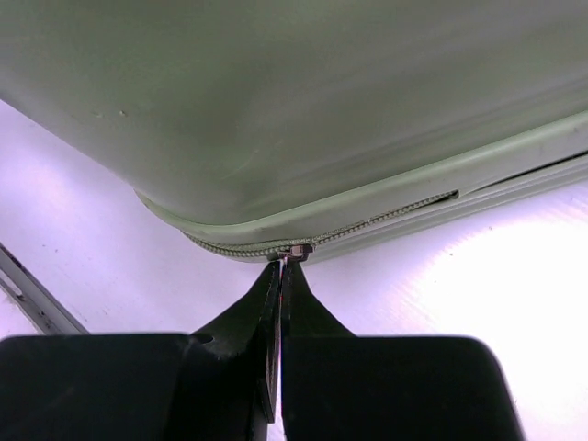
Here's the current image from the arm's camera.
Estimate the real-world distance between the spot at (17, 226) and the spot at (545, 397). [centimetres]

40.1

Which of the spot at (295, 311) and the spot at (545, 397) is the camera farther from?

spot at (545, 397)

Which is the closer of the two, the spot at (17, 226) or the spot at (293, 305)?

spot at (293, 305)

Does the spot at (269, 301) appear closer to the camera than the spot at (154, 338) in this picture?

no

What is the Euclidean distance between the spot at (293, 305) and the spot at (154, 338) in centimetres?

6.4

